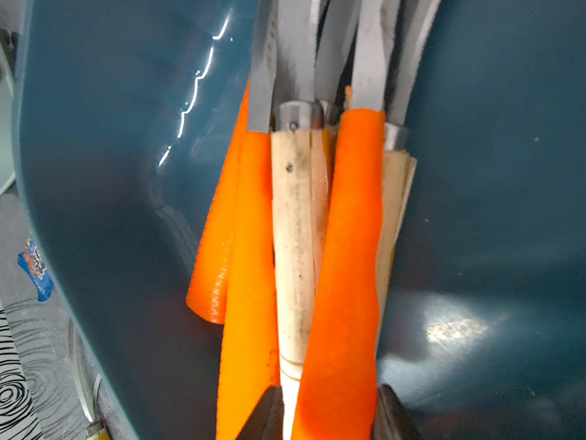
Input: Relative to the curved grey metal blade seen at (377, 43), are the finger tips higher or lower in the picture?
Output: The finger tips are lower in the picture.
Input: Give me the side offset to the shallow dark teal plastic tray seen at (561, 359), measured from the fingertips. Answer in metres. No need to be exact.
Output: I'd say 0.08 metres right.
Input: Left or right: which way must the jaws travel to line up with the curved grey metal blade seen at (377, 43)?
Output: Right, that's it.
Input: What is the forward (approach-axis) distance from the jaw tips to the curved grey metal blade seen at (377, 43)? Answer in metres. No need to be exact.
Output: 0.04 metres more.
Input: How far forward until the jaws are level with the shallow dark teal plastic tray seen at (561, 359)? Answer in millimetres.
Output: Approx. 11 millimetres.
